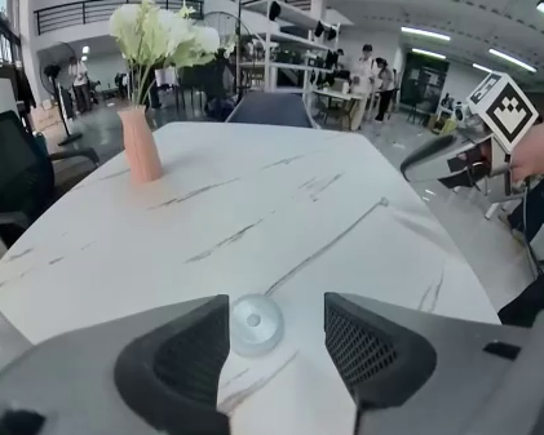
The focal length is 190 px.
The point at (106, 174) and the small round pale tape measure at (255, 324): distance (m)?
Approximately 0.43 m.
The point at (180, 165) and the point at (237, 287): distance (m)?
Approximately 0.30 m.
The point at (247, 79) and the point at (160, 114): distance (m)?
Approximately 1.57 m.
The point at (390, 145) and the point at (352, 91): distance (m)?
Approximately 1.18 m.
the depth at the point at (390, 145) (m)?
Approximately 2.92 m.
